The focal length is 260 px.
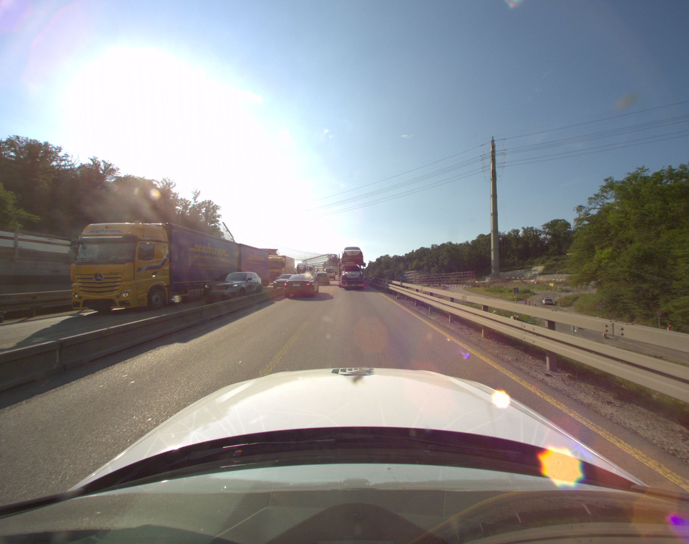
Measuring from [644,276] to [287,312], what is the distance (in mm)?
46343

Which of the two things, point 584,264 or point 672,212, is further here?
point 584,264

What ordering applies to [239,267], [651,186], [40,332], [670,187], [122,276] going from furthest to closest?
[670,187]
[651,186]
[239,267]
[122,276]
[40,332]

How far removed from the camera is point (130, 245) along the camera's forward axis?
1212cm

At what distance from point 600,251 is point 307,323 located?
199 feet

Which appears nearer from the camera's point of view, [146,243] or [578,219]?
[146,243]

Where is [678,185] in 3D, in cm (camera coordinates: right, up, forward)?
(4987, 1269, 3906)

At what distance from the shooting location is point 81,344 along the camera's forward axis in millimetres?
4470

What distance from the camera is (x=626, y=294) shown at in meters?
35.3

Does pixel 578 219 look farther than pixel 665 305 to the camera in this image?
Yes

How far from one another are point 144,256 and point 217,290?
3.25m

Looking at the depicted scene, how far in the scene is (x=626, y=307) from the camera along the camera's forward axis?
37373mm

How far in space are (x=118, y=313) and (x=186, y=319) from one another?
235 inches

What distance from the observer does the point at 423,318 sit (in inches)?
336

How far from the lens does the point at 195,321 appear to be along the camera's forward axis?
7757mm

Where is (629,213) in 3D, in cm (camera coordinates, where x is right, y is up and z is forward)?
(4542, 908, 4183)

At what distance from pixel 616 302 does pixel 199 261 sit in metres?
55.0

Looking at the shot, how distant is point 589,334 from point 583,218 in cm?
3420

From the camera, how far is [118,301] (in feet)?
33.3

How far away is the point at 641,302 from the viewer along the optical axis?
34391mm

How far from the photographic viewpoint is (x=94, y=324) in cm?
828

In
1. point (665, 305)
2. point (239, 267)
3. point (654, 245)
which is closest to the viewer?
point (239, 267)

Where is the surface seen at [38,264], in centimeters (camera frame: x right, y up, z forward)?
(-1740, 34, 1444)
